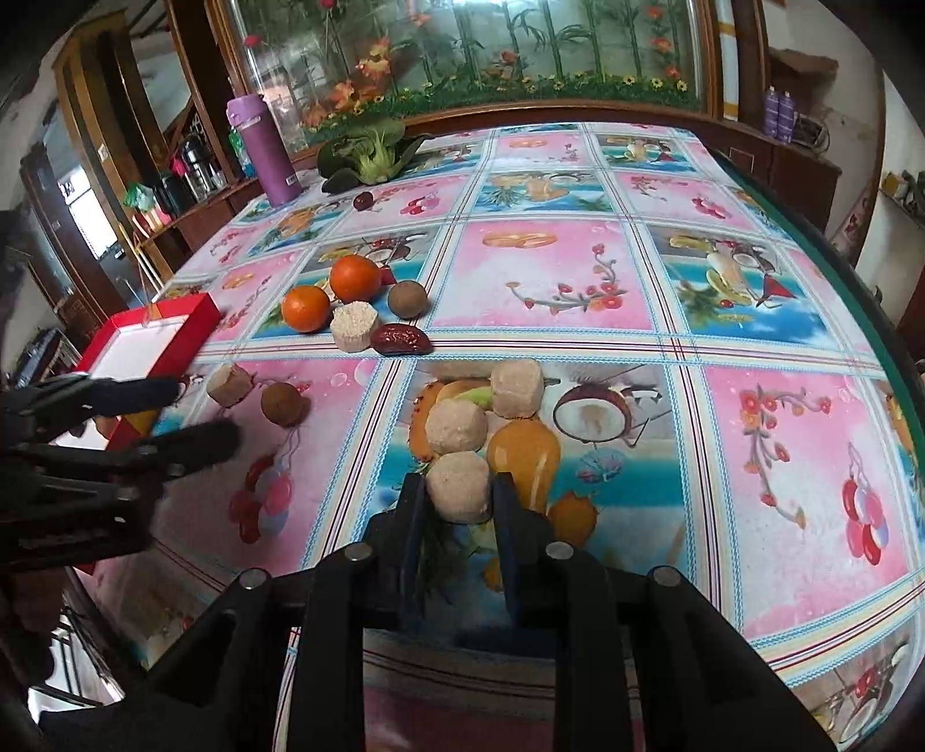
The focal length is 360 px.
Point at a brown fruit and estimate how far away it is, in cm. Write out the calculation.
Position in the image: (409, 301)
Edge pixels: (394, 313), (421, 285)
Size in the image = √((421 − 394)² + (313 − 285)²) = 39 px
True size ≈ 2.2 cm
Depth = focal length × true size ÷ size in the image = 360 × 2.2 ÷ 39 = 20.3 cm
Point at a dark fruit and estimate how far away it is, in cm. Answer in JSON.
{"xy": [364, 199], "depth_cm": 34.5}
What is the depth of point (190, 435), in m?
0.11
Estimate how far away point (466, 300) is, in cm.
20.5
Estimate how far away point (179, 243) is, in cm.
153.9
